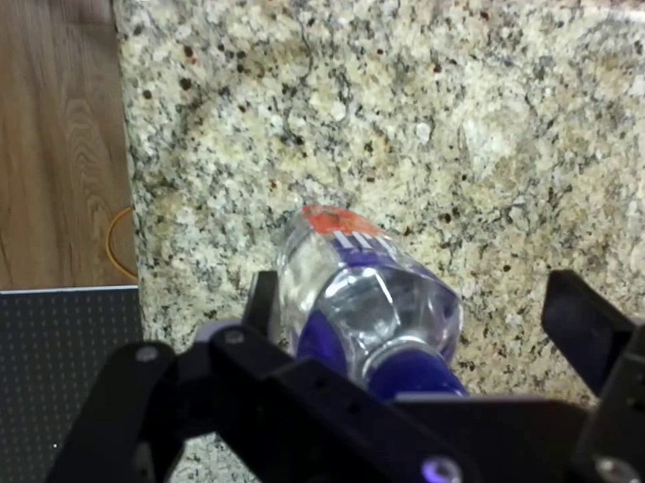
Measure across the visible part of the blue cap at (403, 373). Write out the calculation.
Physical size ≈ 2.5 cm
Edge pixels: (370, 376), (450, 371)
Apparent size = √((450 − 370)² + (376 − 371)²) = 80 px
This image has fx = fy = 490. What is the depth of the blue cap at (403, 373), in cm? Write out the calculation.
Depth = focal length × physical size ÷ apparent size = 490 × 2.5 ÷ 80 = 15.3 cm
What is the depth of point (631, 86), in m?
0.323
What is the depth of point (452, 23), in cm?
29.3
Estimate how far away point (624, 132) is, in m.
0.331
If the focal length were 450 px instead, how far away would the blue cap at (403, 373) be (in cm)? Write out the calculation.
Depth = focal length × physical size ÷ apparent size = 450 × 2.5 ÷ 80 = 14.1 cm
